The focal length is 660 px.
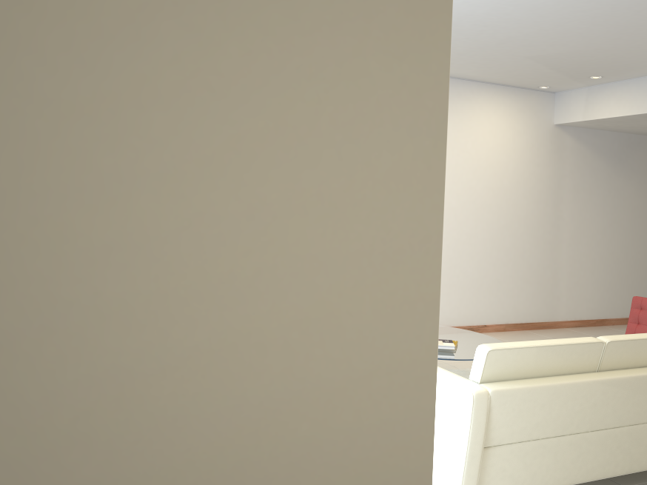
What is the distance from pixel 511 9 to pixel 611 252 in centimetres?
528

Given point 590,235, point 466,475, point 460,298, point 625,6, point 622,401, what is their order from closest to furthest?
point 466,475 → point 622,401 → point 625,6 → point 460,298 → point 590,235

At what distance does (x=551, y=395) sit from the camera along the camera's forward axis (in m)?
3.25

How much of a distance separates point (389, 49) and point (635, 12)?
16.2 feet

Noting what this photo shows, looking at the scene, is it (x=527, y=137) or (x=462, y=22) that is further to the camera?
(x=527, y=137)

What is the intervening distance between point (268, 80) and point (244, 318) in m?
0.35

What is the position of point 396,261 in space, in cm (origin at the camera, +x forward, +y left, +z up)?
(105, -12, -3)

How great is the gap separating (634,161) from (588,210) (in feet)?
3.77

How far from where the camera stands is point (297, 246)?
980 millimetres

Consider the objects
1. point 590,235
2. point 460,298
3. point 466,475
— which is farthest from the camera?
point 590,235

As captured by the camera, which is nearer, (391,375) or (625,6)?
(391,375)

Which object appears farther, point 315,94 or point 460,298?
point 460,298

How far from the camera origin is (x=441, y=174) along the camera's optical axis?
1077 mm

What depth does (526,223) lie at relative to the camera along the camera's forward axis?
28.2 ft

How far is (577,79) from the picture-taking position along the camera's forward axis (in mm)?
7746

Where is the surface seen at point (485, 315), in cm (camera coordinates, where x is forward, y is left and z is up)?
(843, -207, -92)

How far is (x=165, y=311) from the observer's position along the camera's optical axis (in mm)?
907

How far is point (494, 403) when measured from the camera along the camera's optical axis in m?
3.11

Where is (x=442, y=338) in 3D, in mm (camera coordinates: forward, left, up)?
(5904, -1062, -856)

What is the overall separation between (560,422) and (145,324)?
2.93 m

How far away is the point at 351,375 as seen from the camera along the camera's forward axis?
40.7 inches

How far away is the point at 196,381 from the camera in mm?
933

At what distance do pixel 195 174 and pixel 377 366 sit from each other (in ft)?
1.37
